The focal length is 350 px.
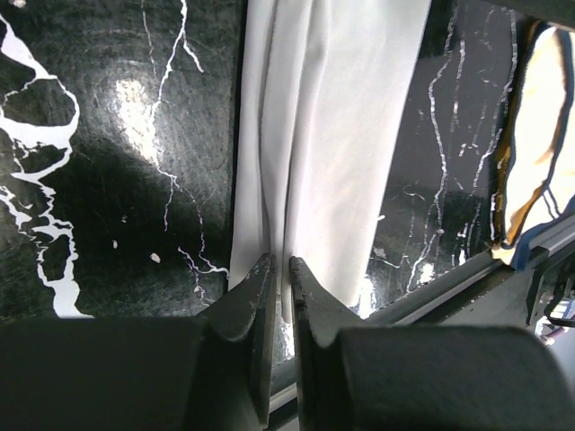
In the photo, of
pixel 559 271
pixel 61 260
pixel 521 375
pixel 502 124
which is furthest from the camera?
pixel 559 271

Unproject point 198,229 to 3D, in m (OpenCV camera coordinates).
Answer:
(-0.035, 0.004, 0.136)

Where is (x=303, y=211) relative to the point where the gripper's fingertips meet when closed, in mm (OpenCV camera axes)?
(8, -23, 4)

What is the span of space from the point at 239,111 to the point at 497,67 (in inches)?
7.08

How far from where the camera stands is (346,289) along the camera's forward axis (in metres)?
0.18

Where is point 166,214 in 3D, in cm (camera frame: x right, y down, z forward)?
(-4.4, -0.2, 12.7)

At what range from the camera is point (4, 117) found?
0.310 ft

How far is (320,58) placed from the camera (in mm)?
135

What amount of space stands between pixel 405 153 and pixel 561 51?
168mm

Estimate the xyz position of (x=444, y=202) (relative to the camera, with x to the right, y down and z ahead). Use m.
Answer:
(0.101, -0.011, 0.226)

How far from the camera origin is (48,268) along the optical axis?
11.1cm

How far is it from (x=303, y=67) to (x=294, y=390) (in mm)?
180

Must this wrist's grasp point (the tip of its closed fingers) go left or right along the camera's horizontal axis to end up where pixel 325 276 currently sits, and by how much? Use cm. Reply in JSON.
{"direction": "right", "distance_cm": 2.0}

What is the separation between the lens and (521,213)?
0.28 metres

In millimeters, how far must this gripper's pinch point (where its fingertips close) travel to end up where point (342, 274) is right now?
43

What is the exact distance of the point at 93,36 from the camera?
10.0 centimetres

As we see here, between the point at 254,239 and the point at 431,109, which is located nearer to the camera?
the point at 254,239

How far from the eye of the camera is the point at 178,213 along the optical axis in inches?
5.10

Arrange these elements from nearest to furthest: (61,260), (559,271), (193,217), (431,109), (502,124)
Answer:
(61,260) < (193,217) < (431,109) < (502,124) < (559,271)

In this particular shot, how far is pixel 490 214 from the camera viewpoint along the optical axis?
267mm

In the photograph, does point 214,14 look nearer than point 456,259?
Yes

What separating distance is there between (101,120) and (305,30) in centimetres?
7.7

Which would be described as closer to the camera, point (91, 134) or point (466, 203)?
point (91, 134)

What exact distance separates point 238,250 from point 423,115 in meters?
0.13

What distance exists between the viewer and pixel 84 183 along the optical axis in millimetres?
110

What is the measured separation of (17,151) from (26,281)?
0.04 m

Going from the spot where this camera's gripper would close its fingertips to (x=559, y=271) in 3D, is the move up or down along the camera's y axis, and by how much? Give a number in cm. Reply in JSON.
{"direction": "down", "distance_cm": 3.7}
